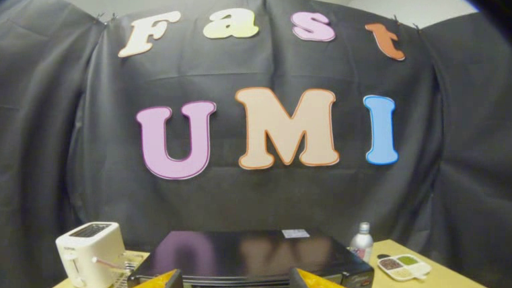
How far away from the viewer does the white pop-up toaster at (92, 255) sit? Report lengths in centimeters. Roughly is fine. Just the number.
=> 32
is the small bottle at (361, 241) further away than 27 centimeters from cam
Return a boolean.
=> True
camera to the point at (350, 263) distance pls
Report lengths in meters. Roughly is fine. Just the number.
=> 0.24
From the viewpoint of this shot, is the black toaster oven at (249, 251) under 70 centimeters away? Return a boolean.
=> True
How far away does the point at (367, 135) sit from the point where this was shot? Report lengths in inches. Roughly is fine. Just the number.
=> 30
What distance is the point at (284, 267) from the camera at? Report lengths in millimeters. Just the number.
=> 244
